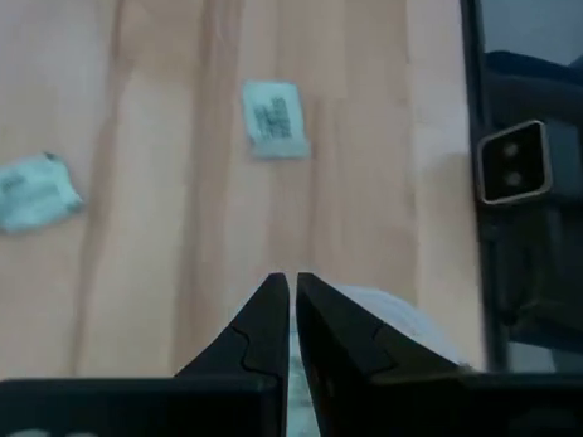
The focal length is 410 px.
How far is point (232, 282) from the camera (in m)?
0.210
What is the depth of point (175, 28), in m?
0.231
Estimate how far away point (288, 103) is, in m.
0.237
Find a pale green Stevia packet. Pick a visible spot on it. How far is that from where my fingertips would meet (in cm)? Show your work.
Where the fingertips would meet: at (289, 286), depth ≈ 11.0 cm
Pale green Stevia packet: at (271, 102), depth ≈ 23.4 cm
Ahead = object depth − fingertip depth = 23.4 − 11.0 = 12.4 cm
Right of the fingertips ≈ 0.1 cm
Down from the fingertips ≈ -8.3 cm
Total distance = √(ahead² + right² + down²) = √(12.4² + 0.1² + (-8.3)²) = 14.9 cm
